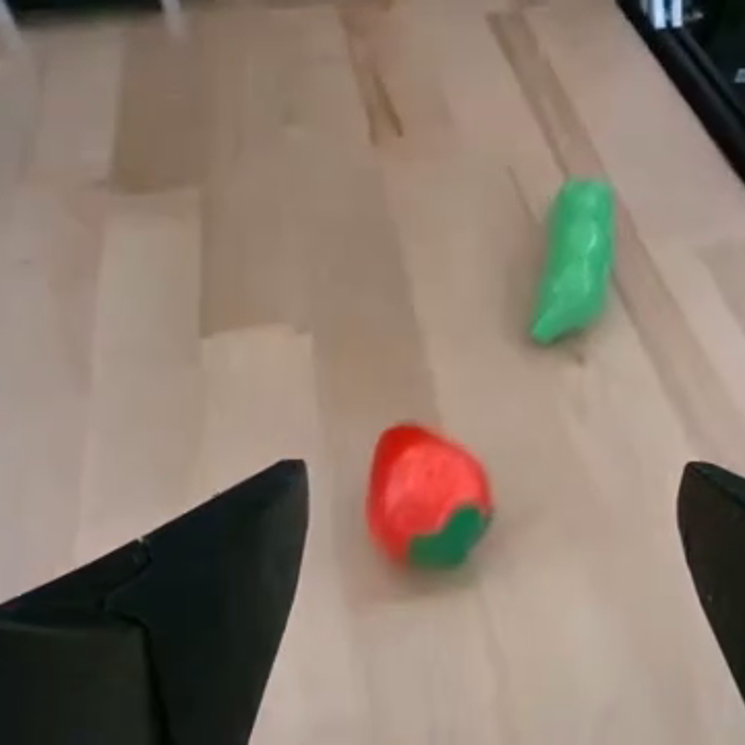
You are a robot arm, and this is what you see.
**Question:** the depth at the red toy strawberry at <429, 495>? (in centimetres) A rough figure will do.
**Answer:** Roughly 21 cm.

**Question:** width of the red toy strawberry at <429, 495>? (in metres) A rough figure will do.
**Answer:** Looks like 0.04 m.

